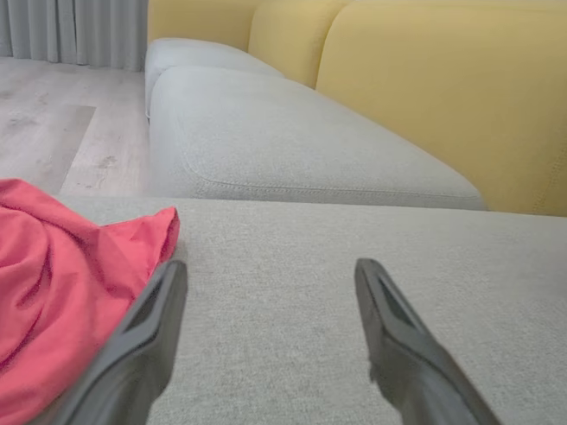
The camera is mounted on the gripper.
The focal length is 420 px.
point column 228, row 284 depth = 283 mm
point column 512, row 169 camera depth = 775 mm
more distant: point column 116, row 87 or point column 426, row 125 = Point column 116, row 87
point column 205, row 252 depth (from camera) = 319 mm
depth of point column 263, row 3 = 2537 mm
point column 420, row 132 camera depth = 1027 mm
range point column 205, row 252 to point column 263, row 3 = 2548 mm
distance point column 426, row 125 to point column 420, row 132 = 22 mm
